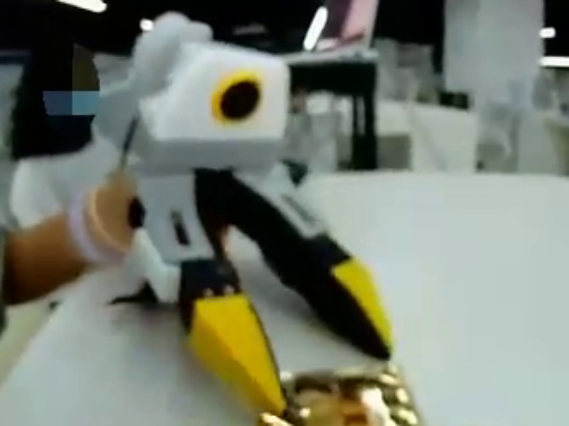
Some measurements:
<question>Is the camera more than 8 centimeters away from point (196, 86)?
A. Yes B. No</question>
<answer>A</answer>
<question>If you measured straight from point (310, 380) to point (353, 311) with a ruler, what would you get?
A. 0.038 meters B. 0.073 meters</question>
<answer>A</answer>
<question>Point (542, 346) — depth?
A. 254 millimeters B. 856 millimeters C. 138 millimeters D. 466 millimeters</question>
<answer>C</answer>
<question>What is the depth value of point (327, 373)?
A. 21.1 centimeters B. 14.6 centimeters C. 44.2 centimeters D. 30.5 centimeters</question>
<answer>B</answer>
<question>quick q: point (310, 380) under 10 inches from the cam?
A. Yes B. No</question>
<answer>A</answer>
